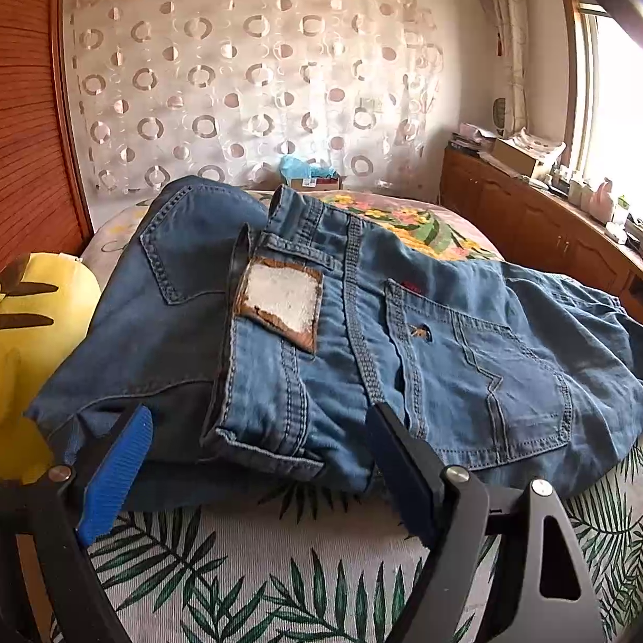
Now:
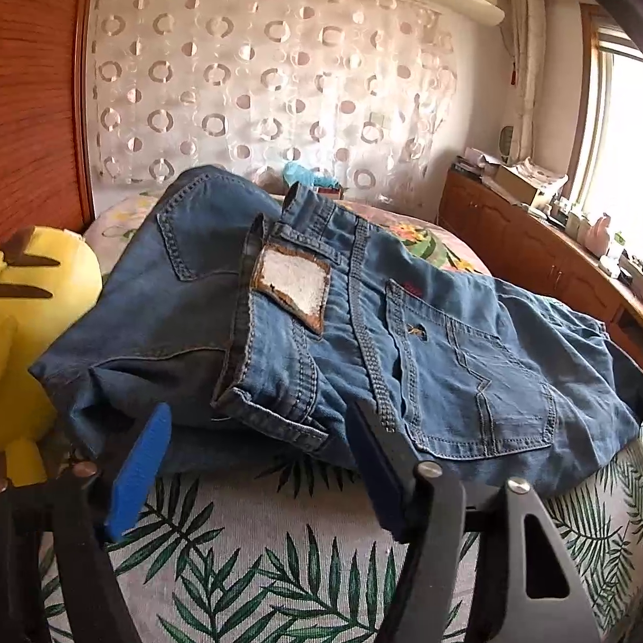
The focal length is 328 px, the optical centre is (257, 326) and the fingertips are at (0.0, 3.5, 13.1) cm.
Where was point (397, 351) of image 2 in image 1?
[399, 360]
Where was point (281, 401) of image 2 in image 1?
[269, 436]
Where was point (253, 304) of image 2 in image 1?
[236, 332]
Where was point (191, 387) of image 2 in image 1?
[179, 422]
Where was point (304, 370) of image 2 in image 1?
[293, 400]
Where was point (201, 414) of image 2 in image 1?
[189, 453]
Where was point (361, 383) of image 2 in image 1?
[358, 403]
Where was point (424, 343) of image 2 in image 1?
[429, 345]
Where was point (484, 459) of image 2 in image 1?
[496, 467]
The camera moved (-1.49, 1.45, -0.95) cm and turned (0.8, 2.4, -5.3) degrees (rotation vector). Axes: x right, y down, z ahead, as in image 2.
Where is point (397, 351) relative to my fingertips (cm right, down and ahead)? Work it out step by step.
In image 1: (399, 360)
Lens distortion: small
With the camera's turn undone = (399, 360) rotated by (-0.8, -2.4, 5.3) degrees = (379, 376)
Disparity in y = 376 - 351 = 25 px
Pixels from centre = 376 - 326 = 50 px
Depth = (focal length * move down - pixels from centre * move ahead) / disparity = (328 * 1.45 - 50 * (-0.95)) / 25 = (475.6 - (-47.5)) / 25 = 523.1 / 25 = 20.9 cm
Right of the camera ~ 9.6 cm
Down from the camera ~ 1.8 cm
From the fingertips = (right, down, depth) - fingertips = (9.6, 1.8, 20.9) - (0.0, 3.5, 13.1) = (9.6, -1.7, 7.8) cm
If I closed now, would that point be between the fingertips? no
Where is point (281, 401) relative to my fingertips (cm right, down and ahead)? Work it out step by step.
In image 1: (269, 436)
Lens distortion: small
With the camera's turn undone = (269, 436) rotated by (-0.8, -2.4, 5.3) degrees = (245, 441)
Disparity in y = 441 - 401 = 40 px
Pixels from centre = 441 - 326 = 115 px
Depth = (focal length * move down - pixels from centre * move ahead) / disparity = (328 * 1.45 - 115 * (-0.95)) / 40 = (475.6 - (-109.25)) / 40 = 584.85 / 40 = 14.6 cm
Right of the camera = (x - centre x) * depth / focal length = (281 - 257) * 14.6 / 328 = 1.1 cm
Down from the camera = (y - centre y) * depth / focal length = (401 - 326) * 14.6 / 328 = 3.3 cm
From the fingertips = (right, down, depth) - fingertips = (1.1, 3.3, 14.6) - (0.0, 3.5, 13.1) = (1.1, -0.2, 1.5) cm
If I closed now, would that point be between the fingertips? maybe
